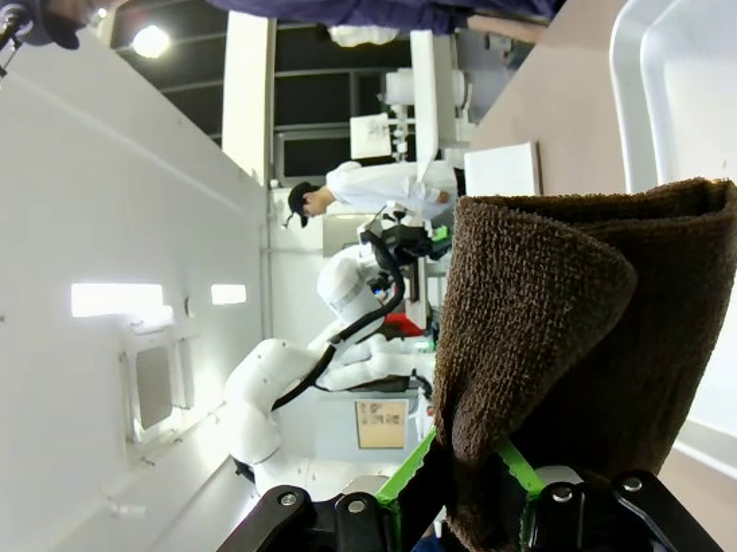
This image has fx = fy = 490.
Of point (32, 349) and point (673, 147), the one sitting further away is point (32, 349).
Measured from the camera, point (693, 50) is 28.2 cm away.
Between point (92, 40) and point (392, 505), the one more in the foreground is point (392, 505).
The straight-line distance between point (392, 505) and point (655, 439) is 7.4 cm.
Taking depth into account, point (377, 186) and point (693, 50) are 216.8 cm apart.
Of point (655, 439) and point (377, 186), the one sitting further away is point (377, 186).
